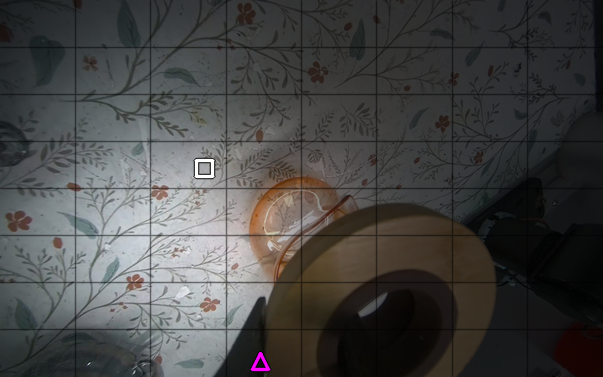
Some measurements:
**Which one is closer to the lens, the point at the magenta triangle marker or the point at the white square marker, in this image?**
the point at the magenta triangle marker

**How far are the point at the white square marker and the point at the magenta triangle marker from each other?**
0.164 meters

